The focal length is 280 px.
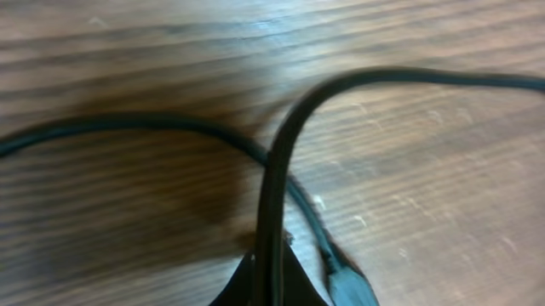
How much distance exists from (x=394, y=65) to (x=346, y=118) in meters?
0.025

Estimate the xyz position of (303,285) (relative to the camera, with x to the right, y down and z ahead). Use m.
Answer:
(0.007, 0.030, 0.062)

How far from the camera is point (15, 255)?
8.5 centimetres

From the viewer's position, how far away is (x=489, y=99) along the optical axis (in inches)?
4.17

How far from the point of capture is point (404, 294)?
0.120m

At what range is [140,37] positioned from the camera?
0.078m

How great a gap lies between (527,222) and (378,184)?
81 millimetres

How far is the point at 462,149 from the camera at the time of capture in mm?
109

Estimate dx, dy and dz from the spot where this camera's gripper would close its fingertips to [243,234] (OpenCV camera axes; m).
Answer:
(-0.009, -0.005, 0.003)

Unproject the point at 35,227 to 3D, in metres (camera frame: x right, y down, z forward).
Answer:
(-0.073, 0.023, 0.084)

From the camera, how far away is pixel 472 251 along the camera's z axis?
0.122m

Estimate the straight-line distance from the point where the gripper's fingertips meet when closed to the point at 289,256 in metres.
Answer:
0.020

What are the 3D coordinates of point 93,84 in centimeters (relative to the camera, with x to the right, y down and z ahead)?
(-5.2, -2.0, 7.9)

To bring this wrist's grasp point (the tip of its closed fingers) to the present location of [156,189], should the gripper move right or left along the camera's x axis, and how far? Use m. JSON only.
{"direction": "left", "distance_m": 0.037}

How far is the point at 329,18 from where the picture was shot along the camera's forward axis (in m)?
0.087

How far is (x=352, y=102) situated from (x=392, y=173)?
0.032m

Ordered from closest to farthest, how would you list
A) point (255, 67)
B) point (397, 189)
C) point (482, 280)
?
point (255, 67) → point (397, 189) → point (482, 280)

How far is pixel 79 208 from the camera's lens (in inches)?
3.38

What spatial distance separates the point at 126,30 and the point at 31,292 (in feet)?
0.291

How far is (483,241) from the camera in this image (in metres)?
0.122

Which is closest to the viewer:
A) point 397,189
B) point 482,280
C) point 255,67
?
point 255,67

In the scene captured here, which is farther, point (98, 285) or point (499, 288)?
point (499, 288)

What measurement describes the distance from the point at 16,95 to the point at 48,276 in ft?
0.188

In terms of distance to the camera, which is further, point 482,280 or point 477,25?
point 482,280

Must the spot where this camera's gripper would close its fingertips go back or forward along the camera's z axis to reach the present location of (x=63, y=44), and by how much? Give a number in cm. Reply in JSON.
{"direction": "back", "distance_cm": 2.0}

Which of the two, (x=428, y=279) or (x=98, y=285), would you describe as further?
(x=428, y=279)

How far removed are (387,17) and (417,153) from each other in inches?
1.98
